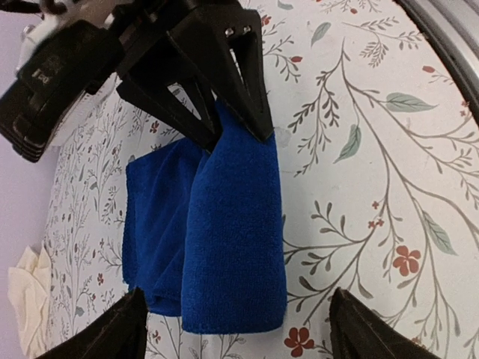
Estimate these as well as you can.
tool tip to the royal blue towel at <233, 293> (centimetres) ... 1.7
